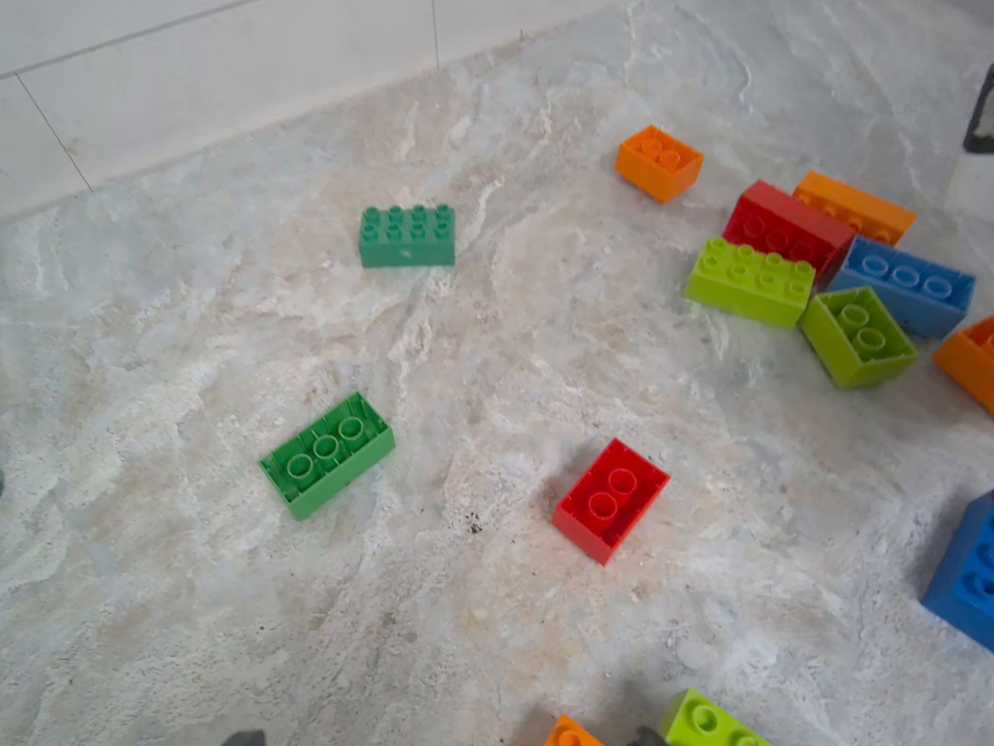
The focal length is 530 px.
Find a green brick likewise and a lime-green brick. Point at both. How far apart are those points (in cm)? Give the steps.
Green brick likewise: at (315, 465), depth: about 26.8 cm
Lime-green brick: at (862, 346), depth: about 27.7 cm
Offset in the image plane: about 29.0 cm
Depth offset = 27.7 - 26.8 = 0.9 cm
Total distance = sqrt(offset in the image plane^2 + depth offset^2) = sqrt(29.0^2 + 0.9^2) = 29.0 cm
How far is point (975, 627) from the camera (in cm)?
22.0
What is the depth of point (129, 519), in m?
0.281
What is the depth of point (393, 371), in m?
0.315
